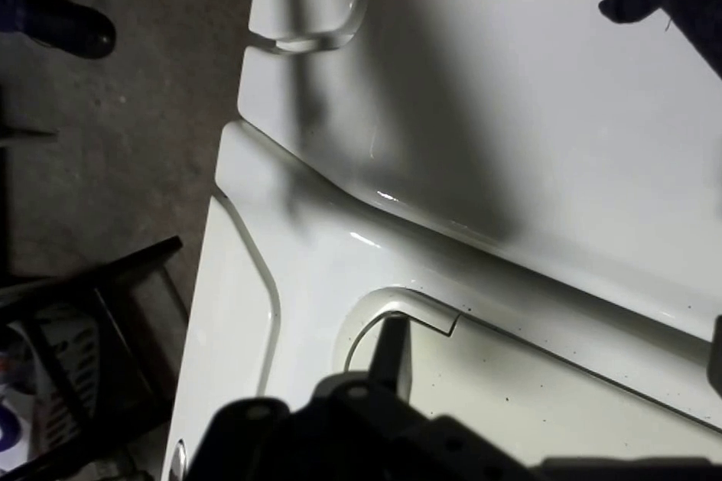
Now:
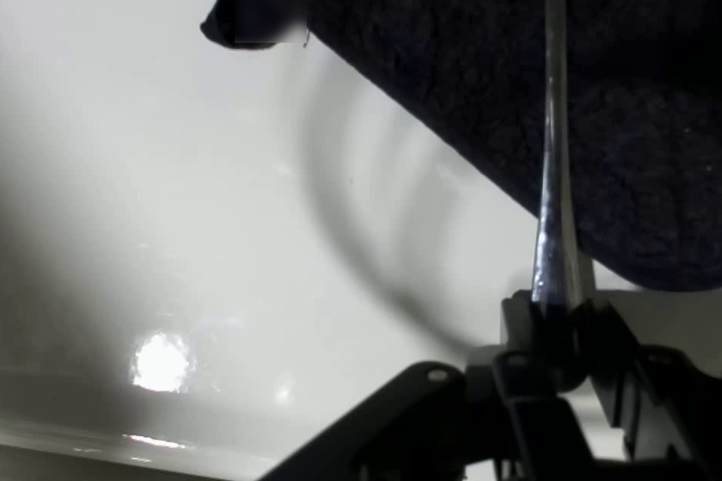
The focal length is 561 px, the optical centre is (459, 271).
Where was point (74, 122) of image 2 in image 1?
[510, 58]
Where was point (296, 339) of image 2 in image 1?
[611, 207]
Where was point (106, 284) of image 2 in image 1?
[509, 155]
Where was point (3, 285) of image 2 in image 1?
[452, 146]
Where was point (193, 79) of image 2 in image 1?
[587, 40]
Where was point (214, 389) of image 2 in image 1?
[556, 226]
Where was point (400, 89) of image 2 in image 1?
[721, 65]
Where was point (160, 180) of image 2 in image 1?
[553, 99]
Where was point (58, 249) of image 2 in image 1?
[486, 131]
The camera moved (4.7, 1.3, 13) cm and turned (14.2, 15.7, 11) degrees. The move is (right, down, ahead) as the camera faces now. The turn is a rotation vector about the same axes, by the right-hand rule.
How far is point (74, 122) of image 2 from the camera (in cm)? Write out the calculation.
Match in image 1: (510, 58)
Lens distortion: small
With the camera's turn undone = (510, 58) rotated by (-14.2, -15.7, -11) degrees = (329, 212)
Disparity in x = 329 - 74 = 255 px
Pixels from centre = 329 - 459 = -130 px
Depth = (focal length * move right - pixels from centre * move ahead) / disparity = (561 * 4.7 - (-130) * 13) / 255 = (2636.7 - (-1690)) / 255 = 4326.7 / 255 = 17.0 cm
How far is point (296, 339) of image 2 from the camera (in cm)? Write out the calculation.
Match in image 1: (611, 207)
Lens distortion: small
With the camera's turn undone = (611, 207) rotated by (-14.2, -15.7, -11) degrees = (453, 334)
Disparity in x = 453 - 296 = 157 px
Pixels from centre = 453 - 459 = -6 px
Depth = (focal length * move right - pixels from centre * move ahead) / disparity = (561 * 4.7 - (-6) * 13) / 157 = (2636.7 - (-78)) / 157 = 2714.7 / 157 = 17.3 cm
